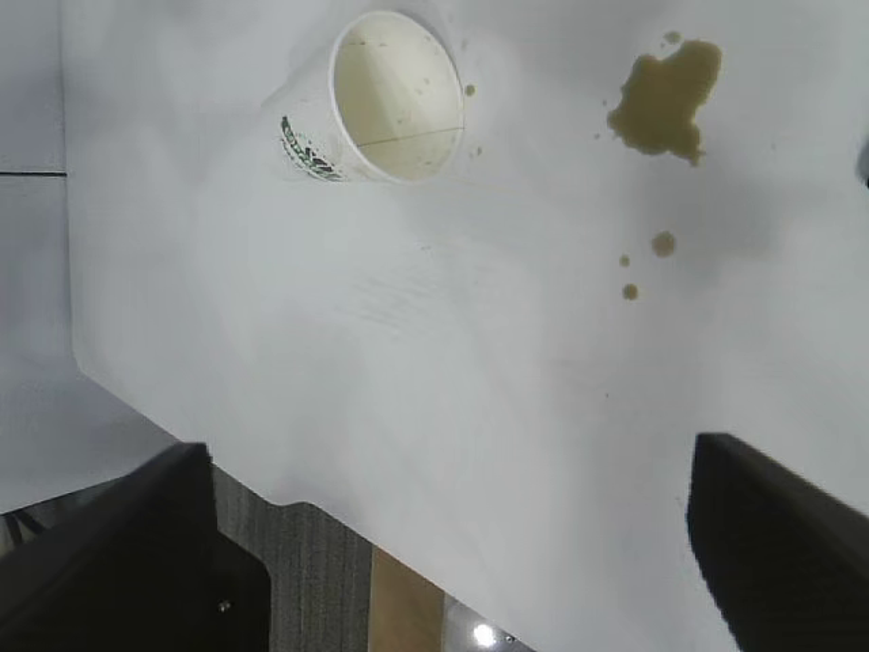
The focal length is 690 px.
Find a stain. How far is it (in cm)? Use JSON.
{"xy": [664, 102], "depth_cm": 30.6}
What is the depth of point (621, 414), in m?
0.337
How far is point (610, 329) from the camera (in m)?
0.336
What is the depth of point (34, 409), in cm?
75.7
